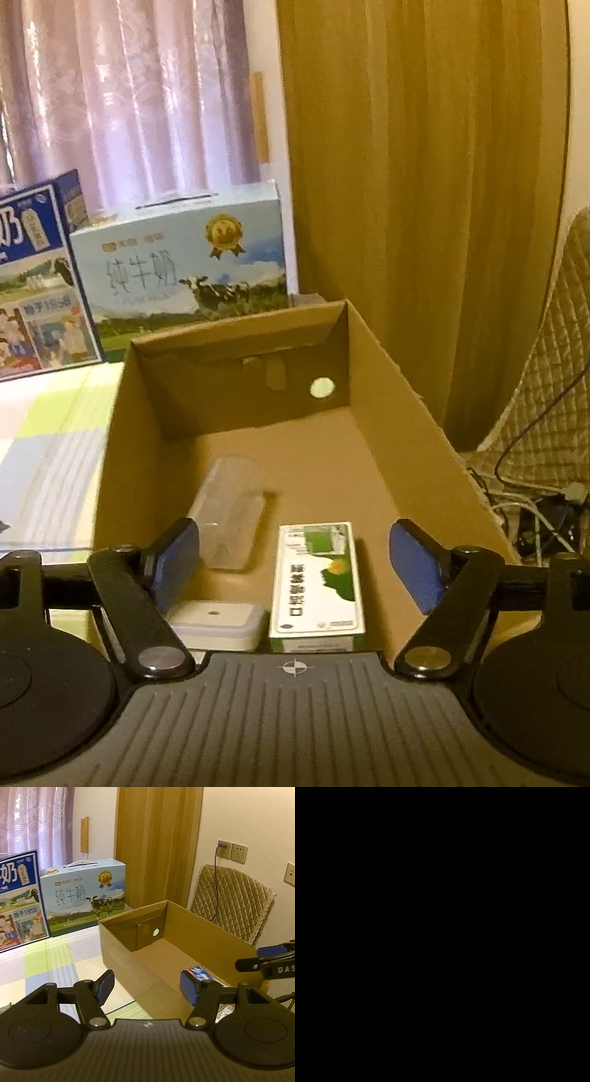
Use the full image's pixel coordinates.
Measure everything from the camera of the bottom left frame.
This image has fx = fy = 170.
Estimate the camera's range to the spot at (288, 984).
The spot at (288, 984) sits about 0.644 m away.

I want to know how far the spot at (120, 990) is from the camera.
Estimated at 0.367 m.

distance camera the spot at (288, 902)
It's roughly 0.553 m from the lens.

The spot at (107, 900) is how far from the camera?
Around 0.558 m.

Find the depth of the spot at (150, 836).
The camera is 0.674 m from the spot at (150, 836).

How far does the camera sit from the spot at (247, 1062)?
0.037 m.

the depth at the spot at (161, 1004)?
About 0.276 m from the camera.

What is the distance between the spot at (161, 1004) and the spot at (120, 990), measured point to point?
0.125 m or so.

